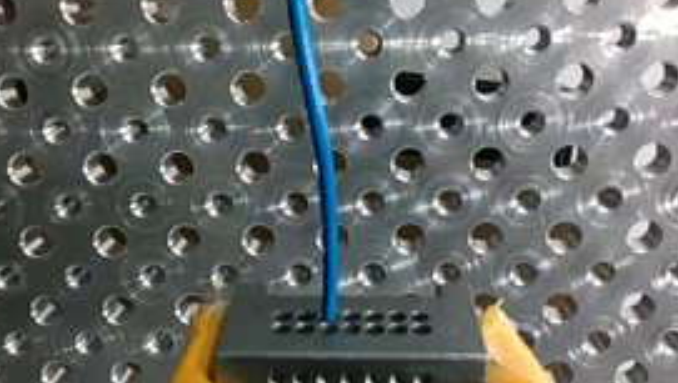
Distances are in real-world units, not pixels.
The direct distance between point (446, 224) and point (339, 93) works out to 4.4 cm.
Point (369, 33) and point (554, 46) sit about 4.5 cm from each other.
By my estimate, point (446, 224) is 19.6 cm from the camera.
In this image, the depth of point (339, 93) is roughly 18.9 cm.
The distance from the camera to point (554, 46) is 18.3 cm.
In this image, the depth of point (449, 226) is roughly 19.7 cm.
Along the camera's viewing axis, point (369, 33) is 18.7 cm out.
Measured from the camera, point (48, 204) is 20.1 cm away.
